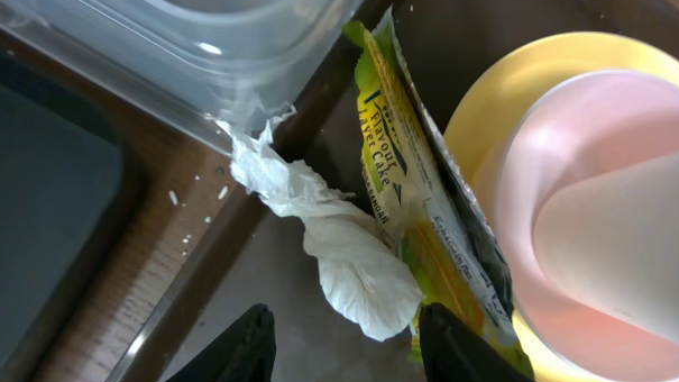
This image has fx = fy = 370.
What is the true 3D distance from point (x=304, y=8) to the yellow plate @ (x=482, y=105) in inches? Answer in a sentence.

The yellow plate @ (x=482, y=105) lies at a distance from point (x=304, y=8) of about 3.5 inches.

At what distance from the camera does the yellow plate @ (x=482, y=105) appear in inches? Answer in a sentence.

The camera is separated from the yellow plate @ (x=482, y=105) by 6.6 inches.

Distance of the yellow-green wrapper @ (x=403, y=194) from the lens in inches? Answer in a sentence.

The distance between the camera and the yellow-green wrapper @ (x=403, y=194) comes out to 5.6 inches.

Is point (x=630, y=374) located more distant from the camera compared to point (x=60, y=146)? Reply YES or NO.

NO

point (x=340, y=19) or the crumpled white tissue @ (x=331, y=251) nearer to camera
Answer in a sentence.

For point (x=340, y=19) versus the crumpled white tissue @ (x=331, y=251), closer to the camera is the crumpled white tissue @ (x=331, y=251).

For this image, determine the depth of point (x=116, y=247). Use inches. Answer in a sentence.

The distance between the camera and point (x=116, y=247) comes out to 6.0 inches.

How far into the scene is point (x=186, y=282), counting from the camera in inches? Answer in a sentence.

By my estimate, point (x=186, y=282) is 6.0 inches from the camera.

